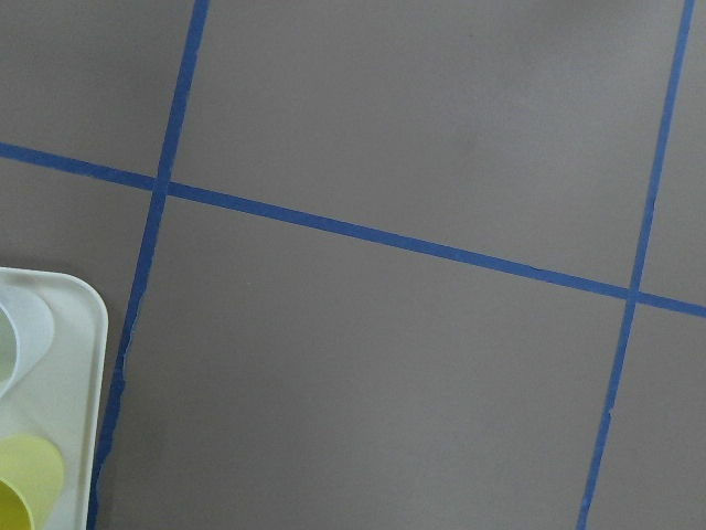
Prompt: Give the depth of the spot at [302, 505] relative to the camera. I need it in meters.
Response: Estimated at 0.40 m.

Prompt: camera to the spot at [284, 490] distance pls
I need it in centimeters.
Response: 40 cm from the camera.

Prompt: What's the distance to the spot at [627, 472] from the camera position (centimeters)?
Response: It's roughly 46 cm from the lens.

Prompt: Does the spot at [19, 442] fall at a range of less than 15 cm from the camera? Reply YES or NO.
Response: NO

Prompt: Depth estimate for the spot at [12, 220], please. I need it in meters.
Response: Estimated at 0.35 m.

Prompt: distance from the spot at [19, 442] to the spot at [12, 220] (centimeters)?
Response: Somewhere around 15 cm.

